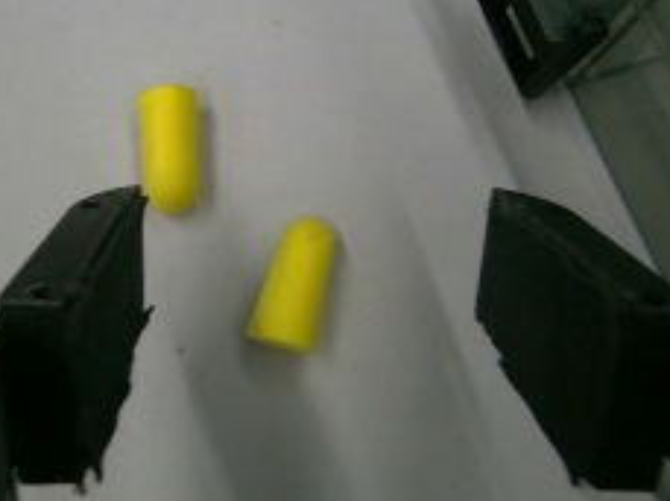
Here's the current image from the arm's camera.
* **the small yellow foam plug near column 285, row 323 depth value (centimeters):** 11
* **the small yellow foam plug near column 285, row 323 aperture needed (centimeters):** 1
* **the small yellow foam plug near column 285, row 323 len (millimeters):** 25
